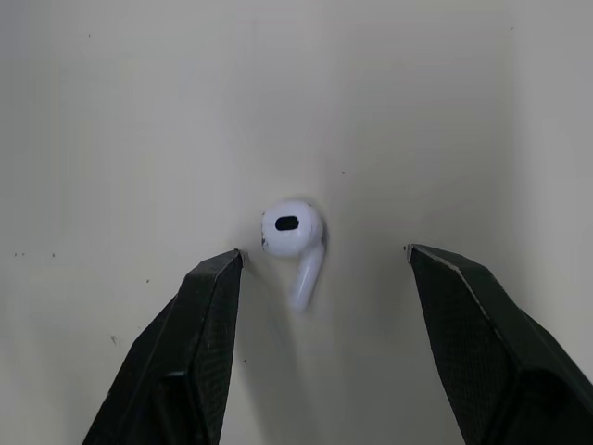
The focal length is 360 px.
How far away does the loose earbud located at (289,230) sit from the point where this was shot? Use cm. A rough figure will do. 9 centimetres
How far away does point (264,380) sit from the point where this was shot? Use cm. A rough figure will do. 11 centimetres
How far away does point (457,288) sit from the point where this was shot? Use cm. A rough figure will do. 7 centimetres
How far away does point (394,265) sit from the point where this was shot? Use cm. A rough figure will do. 10 centimetres
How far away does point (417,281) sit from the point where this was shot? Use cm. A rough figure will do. 9 centimetres
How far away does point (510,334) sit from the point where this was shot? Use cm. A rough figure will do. 6 centimetres
